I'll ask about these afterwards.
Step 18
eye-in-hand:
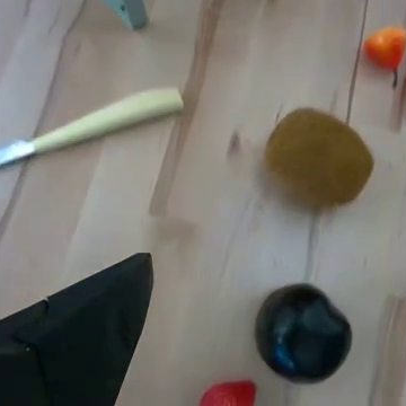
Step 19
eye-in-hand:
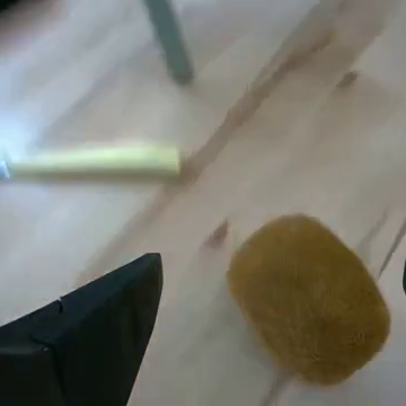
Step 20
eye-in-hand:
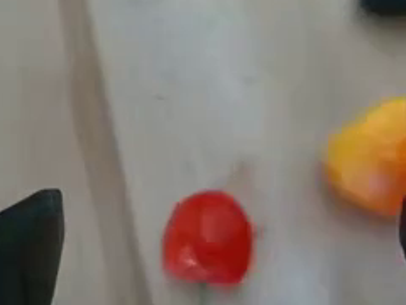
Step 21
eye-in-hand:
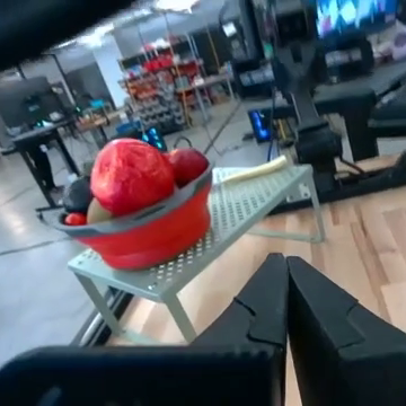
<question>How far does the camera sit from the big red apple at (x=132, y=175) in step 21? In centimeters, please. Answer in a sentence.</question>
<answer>The big red apple at (x=132, y=175) in step 21 is at a depth of 35 centimeters.</answer>
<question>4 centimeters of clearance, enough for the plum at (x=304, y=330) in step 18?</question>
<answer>no</answer>
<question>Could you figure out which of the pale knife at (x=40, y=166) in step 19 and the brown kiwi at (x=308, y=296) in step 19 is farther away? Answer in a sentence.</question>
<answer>Comparing the brown kiwi at (x=308, y=296) in step 19 and the pale knife at (x=40, y=166) in step 19, the more distant object is the pale knife.</answer>
